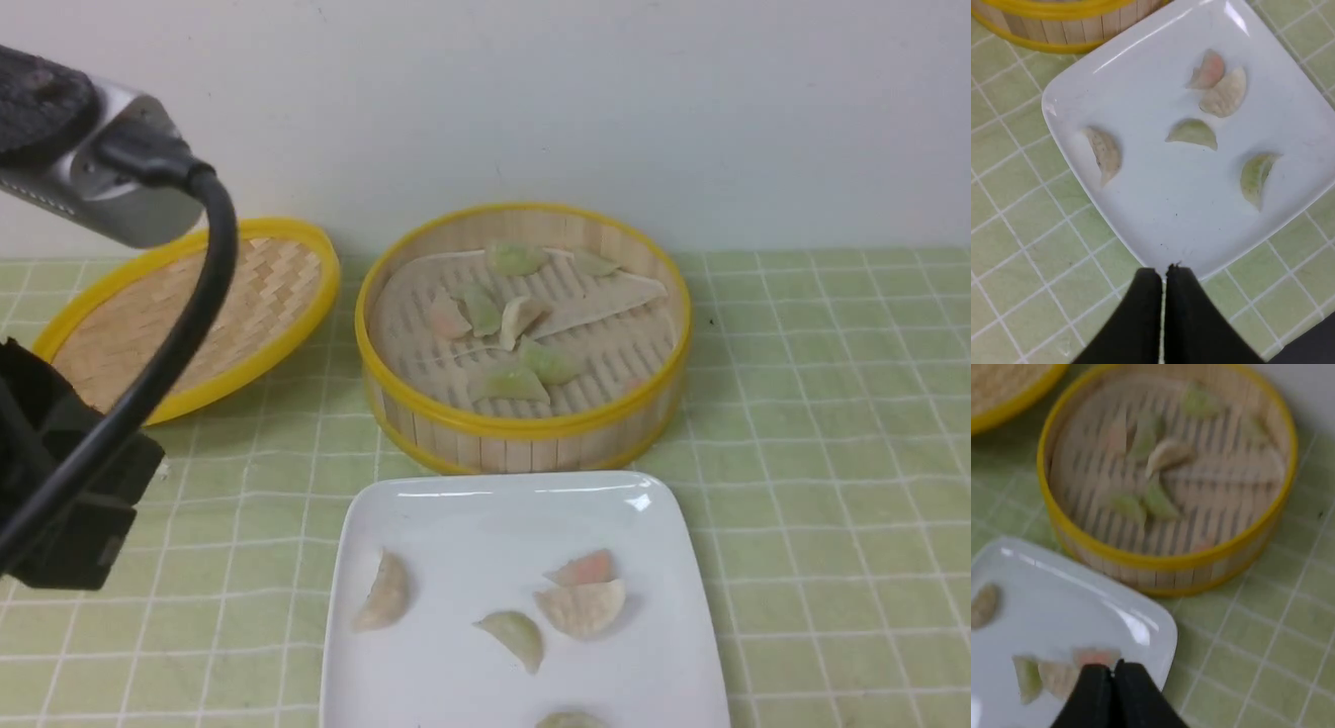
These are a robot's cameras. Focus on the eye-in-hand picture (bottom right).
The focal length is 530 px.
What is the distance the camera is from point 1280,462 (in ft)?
1.896

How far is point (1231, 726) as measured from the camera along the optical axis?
49.7 cm

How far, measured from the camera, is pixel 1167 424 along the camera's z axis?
64.8cm

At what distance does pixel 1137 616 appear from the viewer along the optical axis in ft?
1.760

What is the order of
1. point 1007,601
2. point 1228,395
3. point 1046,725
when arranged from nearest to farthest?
1. point 1046,725
2. point 1007,601
3. point 1228,395

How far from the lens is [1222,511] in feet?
1.903

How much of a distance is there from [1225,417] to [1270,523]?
0.537ft

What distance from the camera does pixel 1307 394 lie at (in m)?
0.604

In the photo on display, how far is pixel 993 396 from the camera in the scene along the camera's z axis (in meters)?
0.705

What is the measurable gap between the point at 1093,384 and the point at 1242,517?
0.231 m

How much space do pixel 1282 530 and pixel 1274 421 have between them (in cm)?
11.8

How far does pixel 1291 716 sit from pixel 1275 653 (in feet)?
0.202

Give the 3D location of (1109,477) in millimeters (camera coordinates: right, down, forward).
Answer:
(-50, -78, 603)

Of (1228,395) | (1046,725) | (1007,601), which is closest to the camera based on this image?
(1046,725)

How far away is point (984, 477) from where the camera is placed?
66.1 cm

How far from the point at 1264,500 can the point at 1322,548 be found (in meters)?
0.090

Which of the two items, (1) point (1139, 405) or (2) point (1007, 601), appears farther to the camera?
(1) point (1139, 405)

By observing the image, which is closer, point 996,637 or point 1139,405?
point 996,637

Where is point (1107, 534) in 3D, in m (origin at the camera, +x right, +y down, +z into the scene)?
(-0.048, -0.012, 0.561)

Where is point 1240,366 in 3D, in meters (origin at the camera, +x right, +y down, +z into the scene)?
(0.095, -0.197, 0.610)

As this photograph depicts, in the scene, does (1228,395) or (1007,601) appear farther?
(1228,395)

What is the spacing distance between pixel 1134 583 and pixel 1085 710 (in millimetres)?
455

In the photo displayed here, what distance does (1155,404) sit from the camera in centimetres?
65.0
